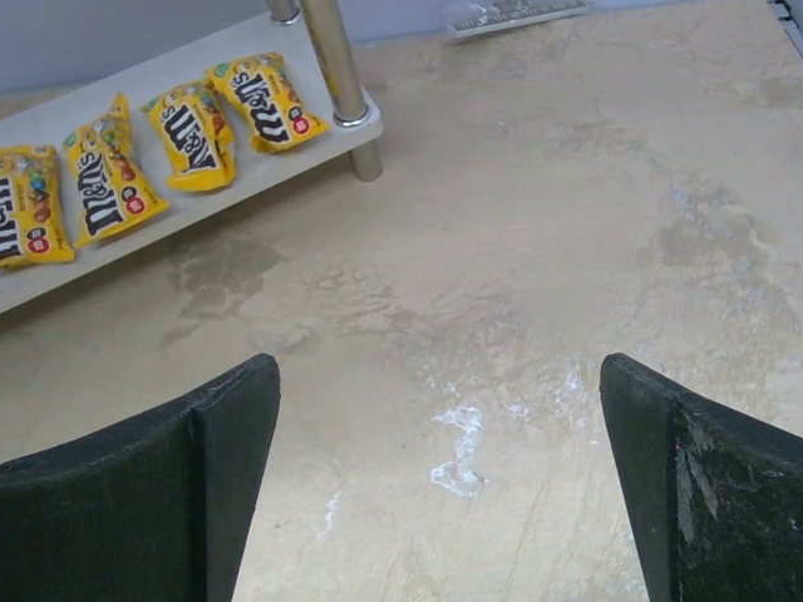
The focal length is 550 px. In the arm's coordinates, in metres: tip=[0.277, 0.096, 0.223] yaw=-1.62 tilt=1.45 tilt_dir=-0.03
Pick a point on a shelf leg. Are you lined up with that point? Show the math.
Shelf leg: at (344, 90)
Going straight down, the gripper lands at: (483, 518)
Error right in the picture: about -0.087 m
Error up in the picture: about 0.280 m
Picture right, in the arm's axes = (cos(yaw), sin(yaw)) = (cos(-1.62), sin(-1.62)) = (-0.049, -0.999)
Picture up, in the arm's axes = (-sin(yaw), cos(yaw)) = (0.999, -0.049)
Move = error right * picture right + error up * picture up = -0.087 * (-0.049, -0.999) + 0.280 * (0.999, -0.049) = (0.284, 0.073) m
Goal = tip + move = (0.277, 0.096) + (0.284, 0.073) = (0.561, 0.169) m
Length of the move = sqrt(0.284^2 + 0.073^2) = 0.293 m
Lined up (within 0.02 m)? 0.293 >= 0.02, so no
